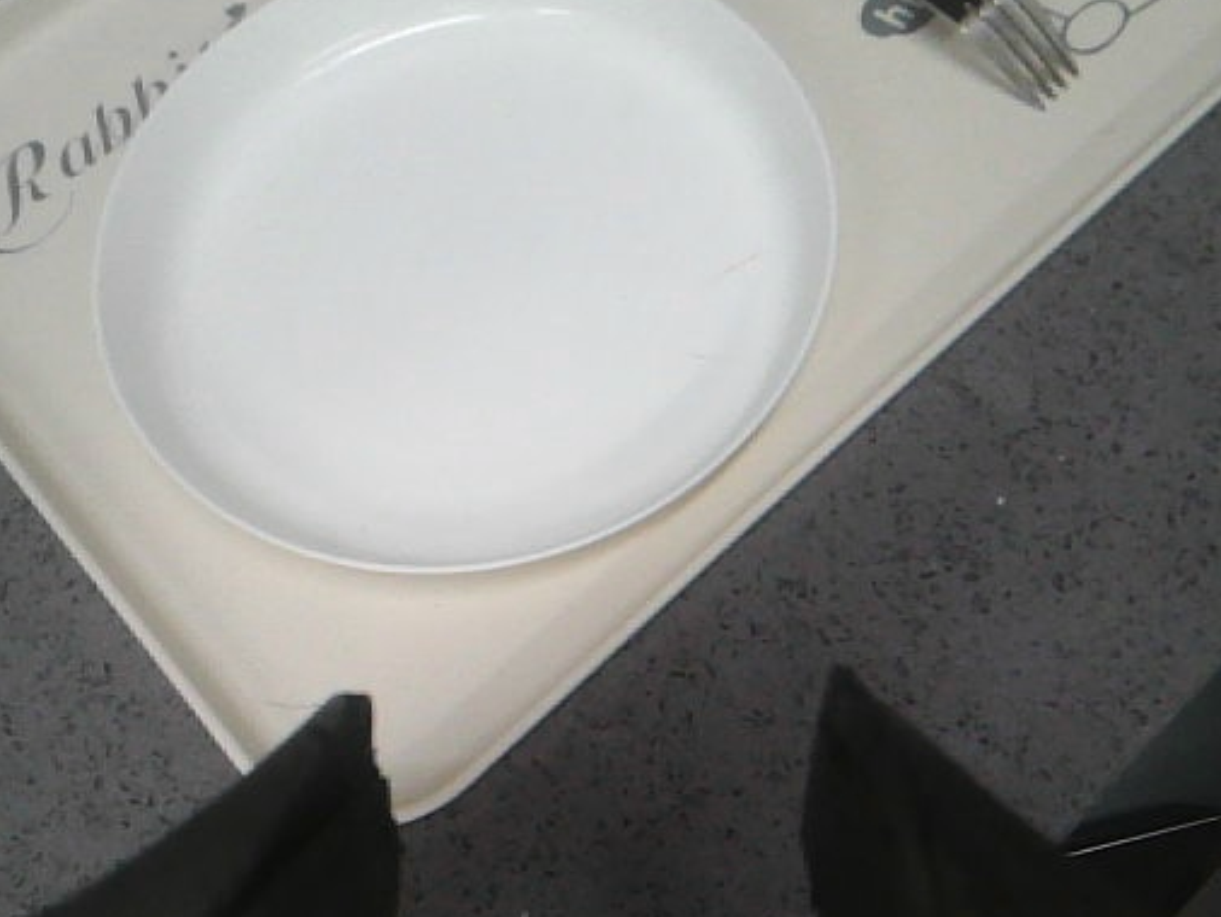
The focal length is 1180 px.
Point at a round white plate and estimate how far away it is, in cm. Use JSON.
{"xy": [466, 259], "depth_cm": 31.3}
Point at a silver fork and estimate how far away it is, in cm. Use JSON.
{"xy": [1033, 56], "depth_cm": 32.5}
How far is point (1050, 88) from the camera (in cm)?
32.0
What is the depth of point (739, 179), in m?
0.313
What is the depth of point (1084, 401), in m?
0.287
